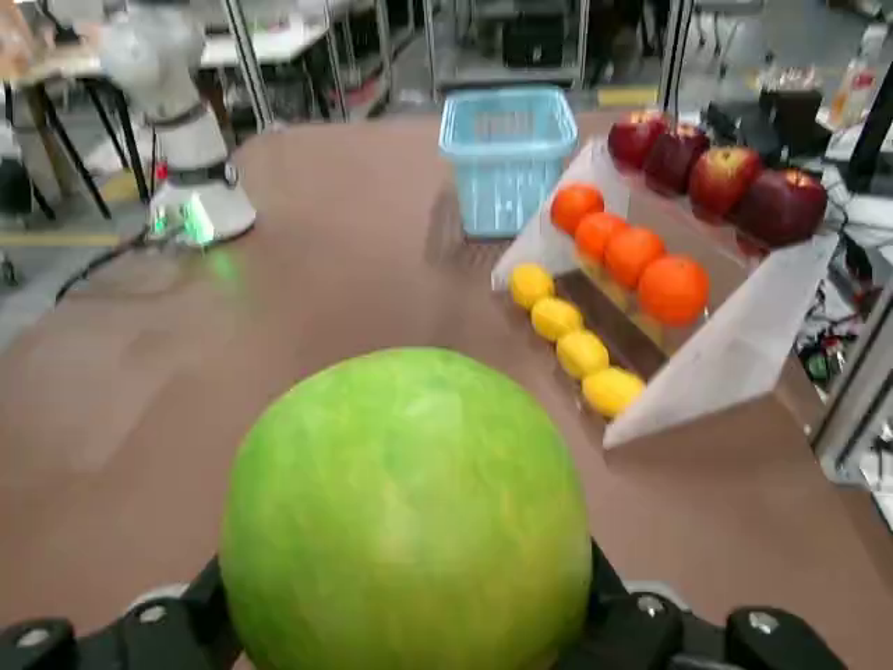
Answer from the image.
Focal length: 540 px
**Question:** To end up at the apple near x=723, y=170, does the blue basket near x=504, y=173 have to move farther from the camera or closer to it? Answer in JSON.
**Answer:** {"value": "closer"}

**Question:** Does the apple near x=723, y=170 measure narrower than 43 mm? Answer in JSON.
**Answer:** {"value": false}

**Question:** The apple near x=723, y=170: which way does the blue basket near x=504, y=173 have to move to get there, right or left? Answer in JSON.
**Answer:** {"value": "right"}

